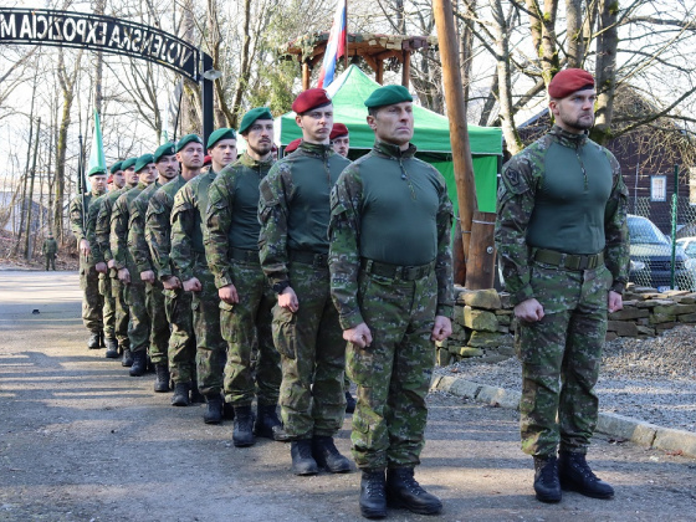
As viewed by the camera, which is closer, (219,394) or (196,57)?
(219,394)

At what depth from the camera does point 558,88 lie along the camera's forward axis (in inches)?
196

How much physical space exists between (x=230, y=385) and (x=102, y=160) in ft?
40.5

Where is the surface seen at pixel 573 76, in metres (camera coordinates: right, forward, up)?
(1.21, 4.94, 0.99)

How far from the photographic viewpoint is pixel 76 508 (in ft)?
16.2

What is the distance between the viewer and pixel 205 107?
12409 mm

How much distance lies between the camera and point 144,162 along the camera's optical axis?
9.88 m

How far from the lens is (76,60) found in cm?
3813

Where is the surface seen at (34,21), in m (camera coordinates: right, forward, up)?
(-4.53, 12.95, 3.46)

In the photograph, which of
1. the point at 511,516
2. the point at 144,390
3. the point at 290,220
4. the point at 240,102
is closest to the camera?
the point at 511,516

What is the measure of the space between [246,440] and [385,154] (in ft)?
8.25

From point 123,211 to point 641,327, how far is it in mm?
5880

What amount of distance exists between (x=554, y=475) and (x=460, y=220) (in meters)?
5.60

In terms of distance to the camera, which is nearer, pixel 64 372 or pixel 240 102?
pixel 64 372

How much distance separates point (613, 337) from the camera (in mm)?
10164

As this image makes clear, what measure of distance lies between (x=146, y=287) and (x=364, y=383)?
15.3 feet

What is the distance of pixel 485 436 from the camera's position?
6.71 metres

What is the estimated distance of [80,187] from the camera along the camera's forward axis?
1902cm

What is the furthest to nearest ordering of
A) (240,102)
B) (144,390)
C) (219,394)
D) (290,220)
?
(240,102)
(144,390)
(219,394)
(290,220)

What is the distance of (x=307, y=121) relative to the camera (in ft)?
18.4

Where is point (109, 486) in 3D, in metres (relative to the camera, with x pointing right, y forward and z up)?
(-1.42, 5.37, -1.35)

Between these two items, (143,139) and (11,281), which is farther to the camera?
(143,139)

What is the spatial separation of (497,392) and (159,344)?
3199mm
